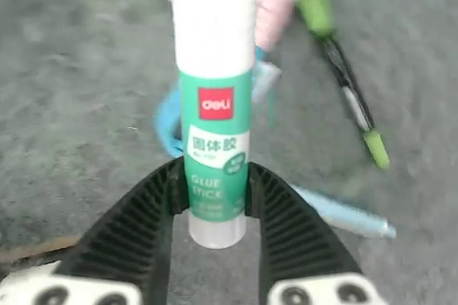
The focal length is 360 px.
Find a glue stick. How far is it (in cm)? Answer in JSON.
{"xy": [213, 1], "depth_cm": 8.7}
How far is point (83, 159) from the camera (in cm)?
22.2
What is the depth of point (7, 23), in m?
0.201
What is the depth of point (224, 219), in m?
0.124
